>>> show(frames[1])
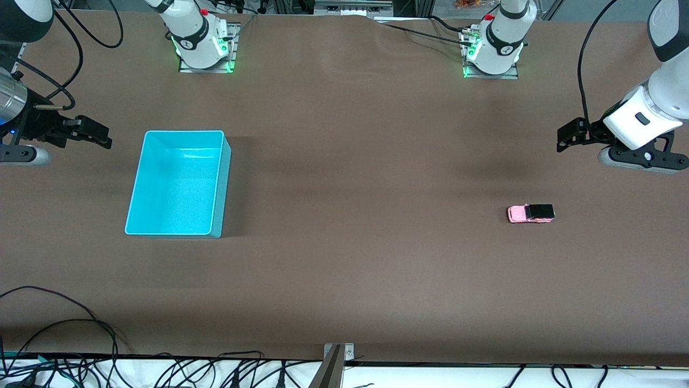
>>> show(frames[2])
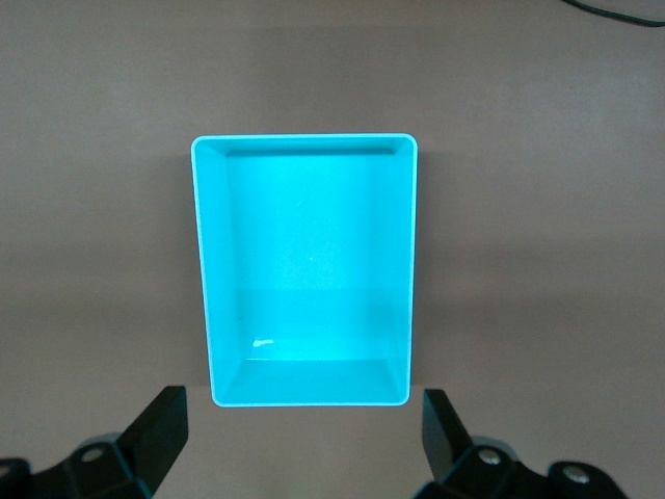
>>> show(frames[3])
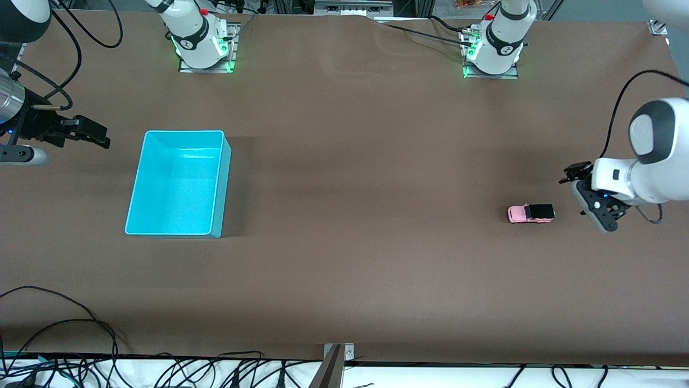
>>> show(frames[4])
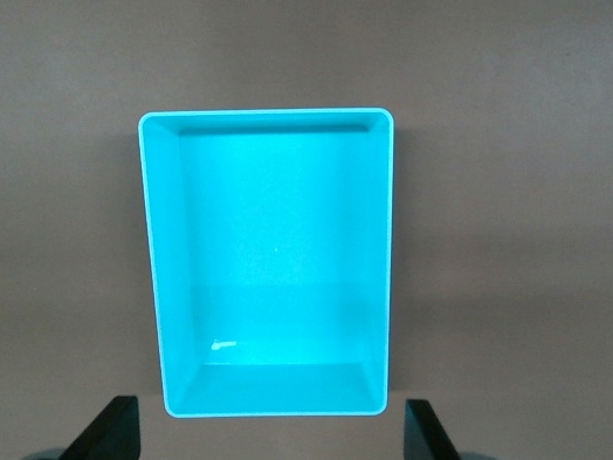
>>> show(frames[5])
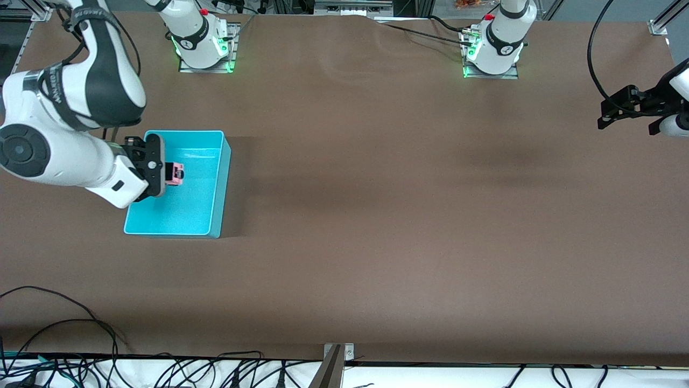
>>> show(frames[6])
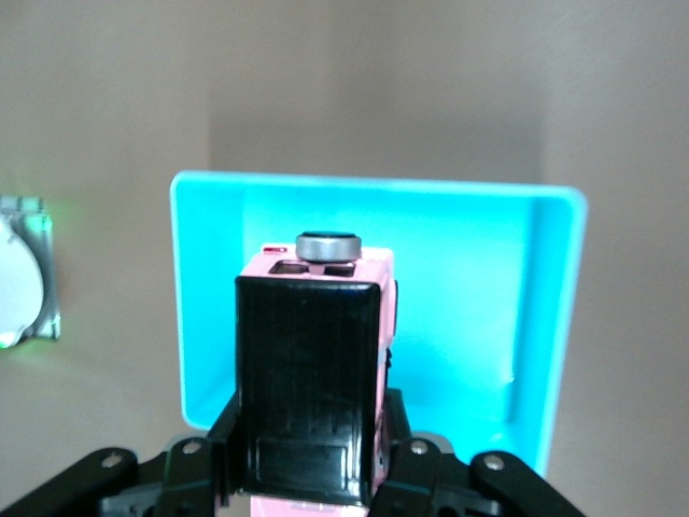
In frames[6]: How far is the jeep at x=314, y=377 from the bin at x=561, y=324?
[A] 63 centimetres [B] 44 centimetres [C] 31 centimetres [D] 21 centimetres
[D] 21 centimetres
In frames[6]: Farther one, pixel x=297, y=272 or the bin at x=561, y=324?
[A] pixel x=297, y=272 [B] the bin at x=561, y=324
[B] the bin at x=561, y=324
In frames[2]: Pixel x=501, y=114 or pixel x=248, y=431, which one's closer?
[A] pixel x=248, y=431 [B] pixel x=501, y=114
[B] pixel x=501, y=114
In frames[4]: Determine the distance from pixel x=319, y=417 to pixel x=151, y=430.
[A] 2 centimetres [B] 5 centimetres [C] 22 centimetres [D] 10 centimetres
[C] 22 centimetres
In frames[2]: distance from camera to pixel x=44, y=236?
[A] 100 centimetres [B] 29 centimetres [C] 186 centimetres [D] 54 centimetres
[D] 54 centimetres
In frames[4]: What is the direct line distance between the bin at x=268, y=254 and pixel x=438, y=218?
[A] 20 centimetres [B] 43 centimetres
[A] 20 centimetres
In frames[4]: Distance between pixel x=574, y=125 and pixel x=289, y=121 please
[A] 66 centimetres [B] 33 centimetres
[B] 33 centimetres
